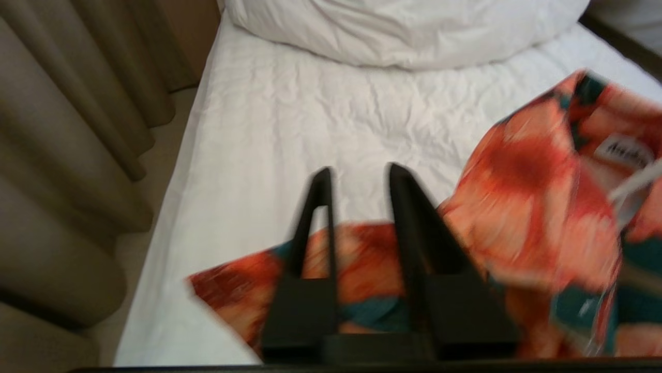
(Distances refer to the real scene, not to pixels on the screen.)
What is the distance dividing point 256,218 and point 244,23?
0.792 metres

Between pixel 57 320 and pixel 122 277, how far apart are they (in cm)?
23.7

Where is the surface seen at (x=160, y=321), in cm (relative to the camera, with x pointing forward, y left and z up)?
(49.2, 25.1, -19.0)

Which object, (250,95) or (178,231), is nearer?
(178,231)

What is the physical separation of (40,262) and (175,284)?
530 mm

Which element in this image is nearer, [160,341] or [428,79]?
[160,341]

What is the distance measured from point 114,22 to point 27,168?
772 mm

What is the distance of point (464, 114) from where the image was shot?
2.570 ft

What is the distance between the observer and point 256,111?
83.1 cm

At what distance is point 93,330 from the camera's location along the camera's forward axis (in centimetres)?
103.0

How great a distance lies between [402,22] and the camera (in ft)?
2.836

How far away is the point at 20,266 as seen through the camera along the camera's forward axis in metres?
0.758

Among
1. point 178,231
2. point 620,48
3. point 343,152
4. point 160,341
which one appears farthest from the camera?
point 620,48

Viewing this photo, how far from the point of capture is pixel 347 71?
0.946 metres

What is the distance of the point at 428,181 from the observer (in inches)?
25.60

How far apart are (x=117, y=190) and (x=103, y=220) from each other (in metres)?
0.138

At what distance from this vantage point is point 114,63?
1420 millimetres

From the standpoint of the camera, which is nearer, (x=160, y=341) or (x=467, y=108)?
(x=160, y=341)

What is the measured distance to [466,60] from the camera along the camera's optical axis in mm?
904

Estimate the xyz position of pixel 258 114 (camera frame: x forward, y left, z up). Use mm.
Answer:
(820, 177, 189)

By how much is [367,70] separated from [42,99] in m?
0.838

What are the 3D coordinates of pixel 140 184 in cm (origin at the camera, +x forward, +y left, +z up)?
(144.7, 82.4, 3.3)

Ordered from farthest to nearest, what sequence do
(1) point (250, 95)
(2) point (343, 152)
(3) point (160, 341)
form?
(1) point (250, 95) → (2) point (343, 152) → (3) point (160, 341)
